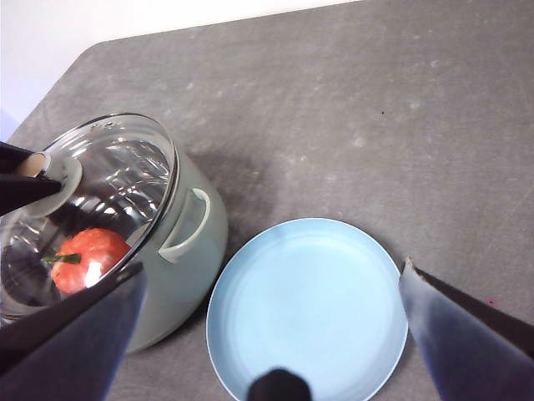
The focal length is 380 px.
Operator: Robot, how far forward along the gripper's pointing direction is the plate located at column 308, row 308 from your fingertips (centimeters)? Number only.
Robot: 20.5
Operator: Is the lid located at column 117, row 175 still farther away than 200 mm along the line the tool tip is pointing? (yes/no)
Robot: yes
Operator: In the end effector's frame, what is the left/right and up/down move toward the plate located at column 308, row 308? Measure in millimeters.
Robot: right: 36 and down: 172
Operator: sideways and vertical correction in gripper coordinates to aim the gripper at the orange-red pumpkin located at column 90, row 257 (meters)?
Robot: left: 0.186 and down: 0.122
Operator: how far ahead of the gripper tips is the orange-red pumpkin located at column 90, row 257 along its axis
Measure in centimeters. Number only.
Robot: 22.3
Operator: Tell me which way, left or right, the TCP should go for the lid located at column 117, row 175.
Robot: left
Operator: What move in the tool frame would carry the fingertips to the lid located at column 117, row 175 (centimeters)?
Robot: left: 19.8, down: 7.3 and forward: 34.4
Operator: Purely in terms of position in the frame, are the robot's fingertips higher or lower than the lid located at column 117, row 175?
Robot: lower
